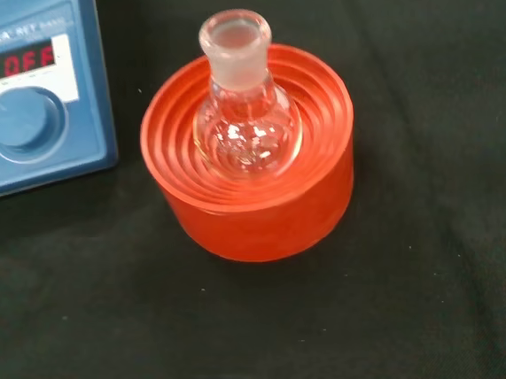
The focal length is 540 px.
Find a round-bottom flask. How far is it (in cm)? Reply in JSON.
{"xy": [246, 127], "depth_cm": 22.9}
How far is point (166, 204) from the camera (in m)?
0.278
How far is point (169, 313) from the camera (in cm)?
24.5
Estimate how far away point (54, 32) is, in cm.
29.4
